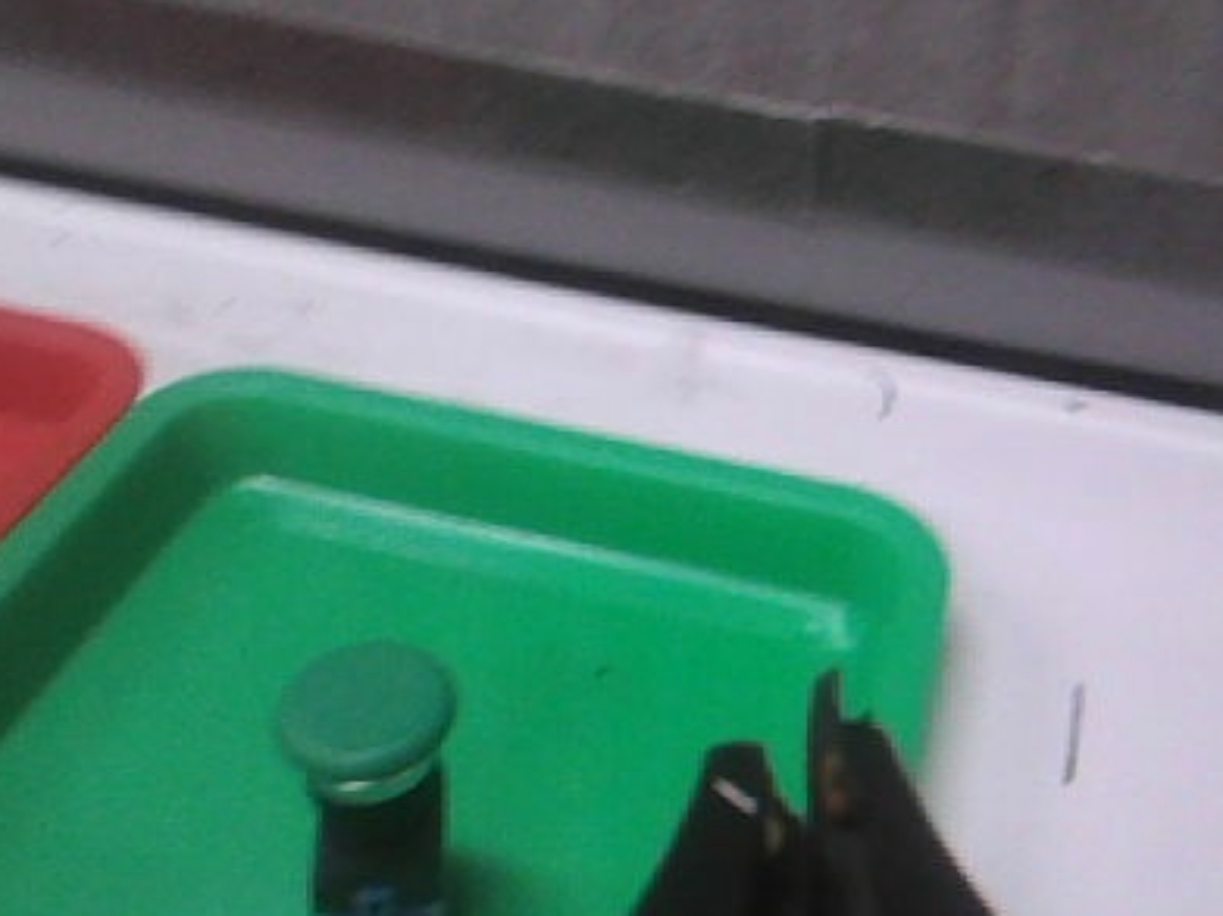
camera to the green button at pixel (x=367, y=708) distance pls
33.1 centimeters.
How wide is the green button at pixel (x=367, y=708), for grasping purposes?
3.7 centimeters.
